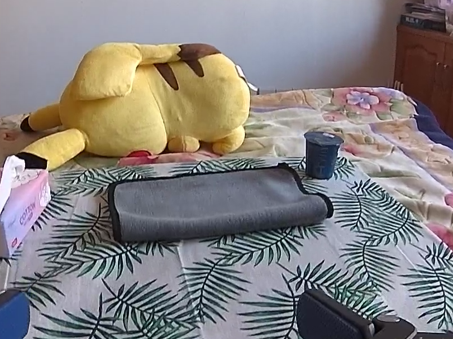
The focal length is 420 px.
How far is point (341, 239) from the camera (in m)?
0.498
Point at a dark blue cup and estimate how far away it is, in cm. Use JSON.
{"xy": [323, 155], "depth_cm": 63.9}
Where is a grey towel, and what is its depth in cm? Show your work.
Location: (215, 204)
Edges: (110, 215), (321, 194)
Size in the image = √((321 − 110)² + (215 − 194)²) = 212 px
Actual size ≈ 28.5 cm
Distance from the camera = focal length × actual size / size in the image = 420 × 28.5 / 212 = 56.5 cm
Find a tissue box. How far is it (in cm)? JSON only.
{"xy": [0, 212], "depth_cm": 46.4}
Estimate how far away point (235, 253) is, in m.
0.479
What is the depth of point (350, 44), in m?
1.745
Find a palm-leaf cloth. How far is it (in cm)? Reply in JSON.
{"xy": [162, 301], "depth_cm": 40.7}
